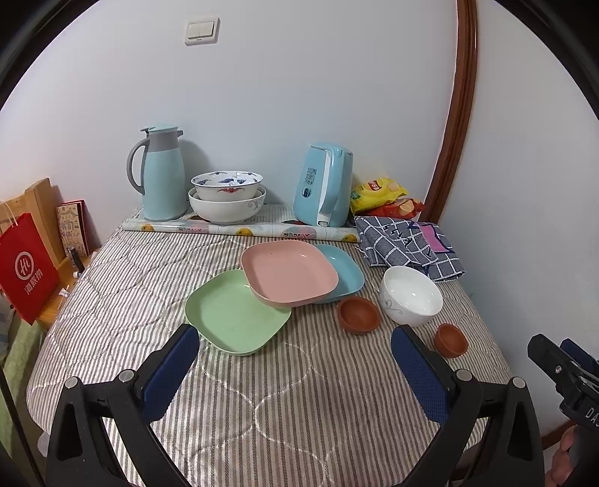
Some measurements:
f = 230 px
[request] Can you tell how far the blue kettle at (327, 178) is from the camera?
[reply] ~49 centimetres.
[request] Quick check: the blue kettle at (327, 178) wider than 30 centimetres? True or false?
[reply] False.
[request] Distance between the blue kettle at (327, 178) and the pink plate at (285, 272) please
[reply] ~25 centimetres.
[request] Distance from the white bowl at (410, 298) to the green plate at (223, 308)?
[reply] ~33 centimetres.
